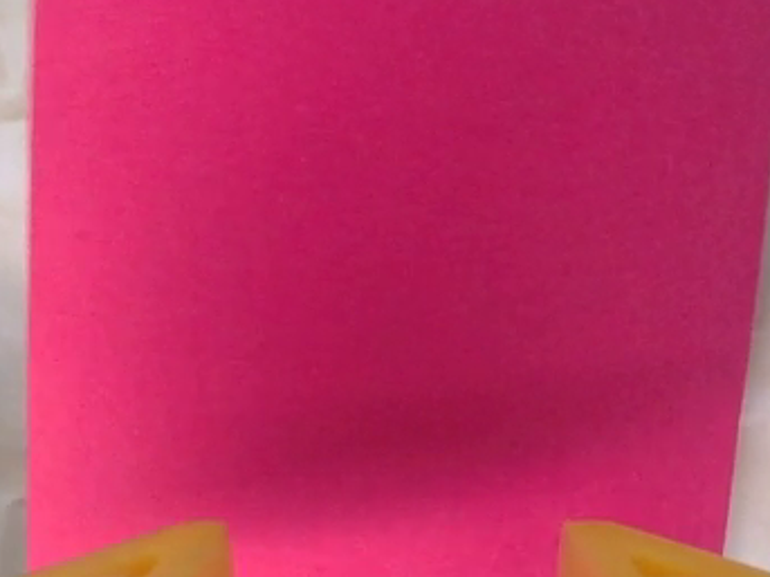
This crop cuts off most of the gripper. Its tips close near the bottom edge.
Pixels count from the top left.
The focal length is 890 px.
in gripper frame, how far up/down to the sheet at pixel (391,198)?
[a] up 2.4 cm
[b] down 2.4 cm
a
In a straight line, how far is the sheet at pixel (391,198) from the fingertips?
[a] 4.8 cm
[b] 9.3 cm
a
